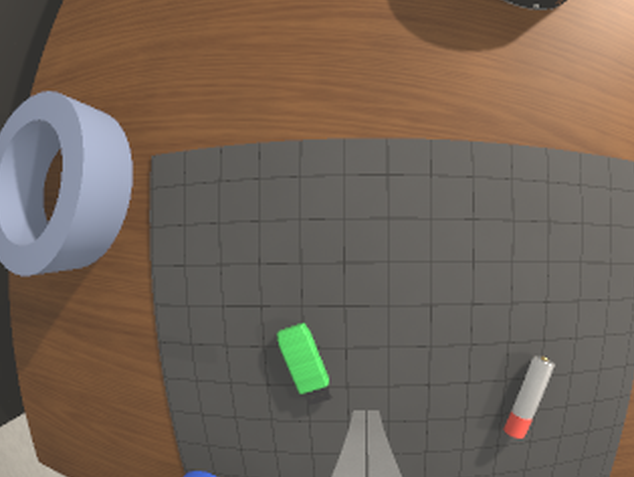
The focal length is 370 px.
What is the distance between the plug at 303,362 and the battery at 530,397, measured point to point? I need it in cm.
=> 13.1
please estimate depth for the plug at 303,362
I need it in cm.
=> 19.1
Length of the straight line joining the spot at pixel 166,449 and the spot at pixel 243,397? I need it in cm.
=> 8.4
